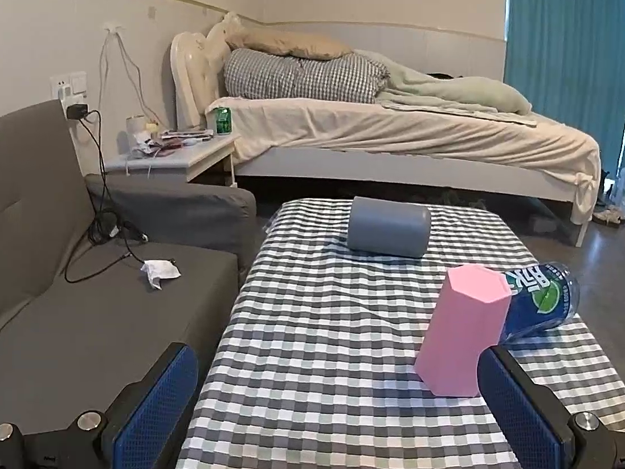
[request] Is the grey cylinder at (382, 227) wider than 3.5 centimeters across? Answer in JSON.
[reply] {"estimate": true}
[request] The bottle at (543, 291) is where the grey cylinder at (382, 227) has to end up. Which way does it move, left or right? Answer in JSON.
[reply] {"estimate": "right"}
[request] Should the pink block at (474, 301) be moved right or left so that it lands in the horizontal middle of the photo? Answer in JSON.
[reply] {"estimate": "left"}
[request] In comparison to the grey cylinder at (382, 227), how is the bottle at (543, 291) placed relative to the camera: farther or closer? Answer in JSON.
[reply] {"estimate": "closer"}
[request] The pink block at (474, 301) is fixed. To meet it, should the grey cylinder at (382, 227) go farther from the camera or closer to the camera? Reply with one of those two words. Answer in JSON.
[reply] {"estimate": "closer"}
